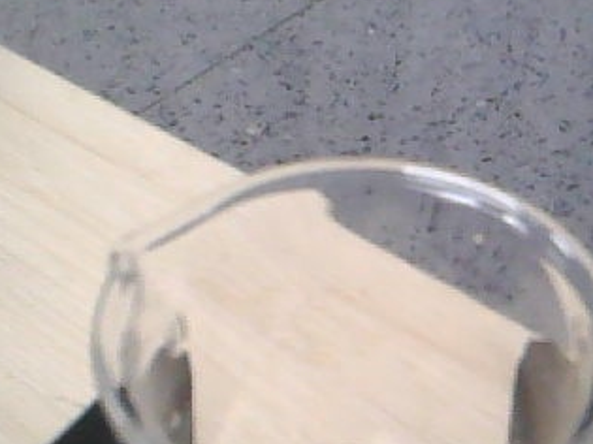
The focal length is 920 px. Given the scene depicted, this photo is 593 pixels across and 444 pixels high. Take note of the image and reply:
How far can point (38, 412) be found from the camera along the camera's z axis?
0.177 metres

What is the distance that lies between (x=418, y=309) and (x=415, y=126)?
6.41 inches

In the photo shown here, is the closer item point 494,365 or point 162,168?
point 494,365

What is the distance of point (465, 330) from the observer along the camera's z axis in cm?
11.0

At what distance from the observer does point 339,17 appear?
1.028 feet

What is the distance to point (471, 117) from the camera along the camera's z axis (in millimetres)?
269

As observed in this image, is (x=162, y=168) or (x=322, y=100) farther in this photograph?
(x=322, y=100)

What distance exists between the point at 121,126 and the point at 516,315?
0.511 feet

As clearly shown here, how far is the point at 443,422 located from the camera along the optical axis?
115 millimetres

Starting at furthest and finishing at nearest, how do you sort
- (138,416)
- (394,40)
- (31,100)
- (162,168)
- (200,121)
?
(394,40), (200,121), (31,100), (162,168), (138,416)

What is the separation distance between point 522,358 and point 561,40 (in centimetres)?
21.2

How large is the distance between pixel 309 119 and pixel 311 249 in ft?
0.552

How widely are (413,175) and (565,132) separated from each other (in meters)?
0.173

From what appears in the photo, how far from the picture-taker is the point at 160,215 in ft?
0.704

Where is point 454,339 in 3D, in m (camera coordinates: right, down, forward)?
(0.019, 0.014, 0.110)

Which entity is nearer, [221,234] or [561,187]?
[221,234]

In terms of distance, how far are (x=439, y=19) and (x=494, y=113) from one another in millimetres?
56

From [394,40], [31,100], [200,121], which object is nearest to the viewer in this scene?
[31,100]

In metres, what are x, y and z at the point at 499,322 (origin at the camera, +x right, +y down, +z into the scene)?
(0.024, 0.012, 0.108)

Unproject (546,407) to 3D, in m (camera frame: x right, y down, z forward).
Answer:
(0.028, 0.021, 0.104)

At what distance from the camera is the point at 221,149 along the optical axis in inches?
10.29

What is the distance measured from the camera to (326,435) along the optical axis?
116 mm

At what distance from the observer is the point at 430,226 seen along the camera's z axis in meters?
0.105
